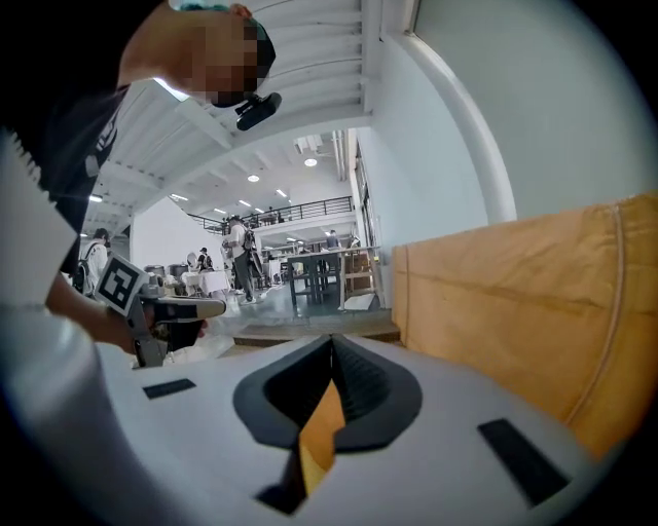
Please report the distance between the lens and the spot at pixel (230, 149). [meters] Tell me briefly.
Answer: The depth is 1.69 meters.
How far is the spot at pixel (338, 141) from me, looking through this camera? [meters] Tell me briefly.
Answer: Somewhere near 4.58 meters.
Judging from the image, how far is the spot at pixel (355, 258) from the spot at pixel (276, 125)? [meters] Tell me briefly.
Answer: Close to 2.47 meters.
In terms of distance from the camera, by what margin does the spot at pixel (276, 125) exceed the spot at pixel (408, 197)? [meters] Tell me briefly.
Answer: Estimated 0.44 meters.
How much is the distance from the spot at pixel (338, 141) to the spot at pixel (265, 138)? [meters] Tell me briefly.
Answer: I get 4.02 meters.
Ranking the spot at pixel (265, 138) and the spot at pixel (355, 258) by distance from the camera, which comes out farther? Tell me briefly.
Answer: Probably the spot at pixel (355, 258).
